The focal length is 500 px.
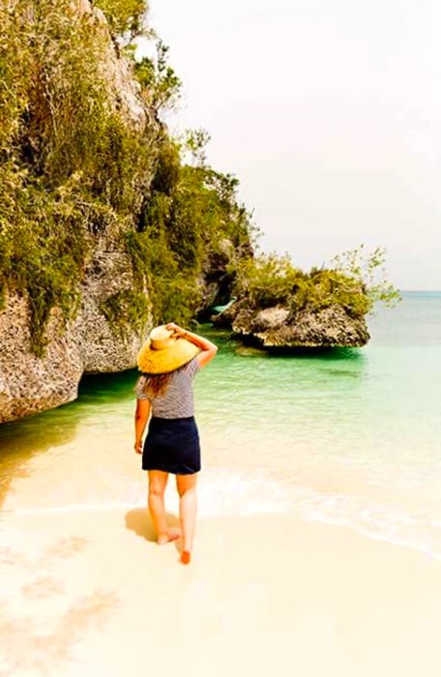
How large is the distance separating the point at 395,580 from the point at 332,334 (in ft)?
47.2

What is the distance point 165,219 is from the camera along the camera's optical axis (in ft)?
44.6

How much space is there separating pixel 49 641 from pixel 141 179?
32.6 ft

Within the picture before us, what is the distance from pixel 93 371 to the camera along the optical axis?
34.8 feet

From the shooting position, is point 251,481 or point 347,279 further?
point 347,279

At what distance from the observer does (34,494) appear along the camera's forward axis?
230 inches

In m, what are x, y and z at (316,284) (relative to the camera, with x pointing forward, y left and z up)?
(19.14, -3.68, 2.05)

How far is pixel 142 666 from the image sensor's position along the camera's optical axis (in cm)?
304

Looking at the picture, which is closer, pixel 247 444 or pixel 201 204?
pixel 247 444

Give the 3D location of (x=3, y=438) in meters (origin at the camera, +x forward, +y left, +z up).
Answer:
(7.78, 3.37, -1.56)

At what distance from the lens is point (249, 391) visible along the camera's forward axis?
1182 centimetres

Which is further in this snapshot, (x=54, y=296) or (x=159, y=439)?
(x=54, y=296)

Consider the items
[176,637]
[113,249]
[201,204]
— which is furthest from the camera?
[201,204]

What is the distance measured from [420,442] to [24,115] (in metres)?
8.05

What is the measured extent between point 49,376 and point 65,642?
4441mm

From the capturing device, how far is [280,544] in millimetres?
4656

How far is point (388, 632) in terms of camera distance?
3436mm

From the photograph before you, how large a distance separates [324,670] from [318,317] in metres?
15.7

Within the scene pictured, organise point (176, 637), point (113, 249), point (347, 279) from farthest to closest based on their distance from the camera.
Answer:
point (347, 279) → point (113, 249) → point (176, 637)

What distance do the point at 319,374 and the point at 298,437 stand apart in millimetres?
6092

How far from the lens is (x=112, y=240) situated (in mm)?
10312

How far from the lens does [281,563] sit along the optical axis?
169 inches

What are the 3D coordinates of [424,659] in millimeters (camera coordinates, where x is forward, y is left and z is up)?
(3197, -1301, -2048)
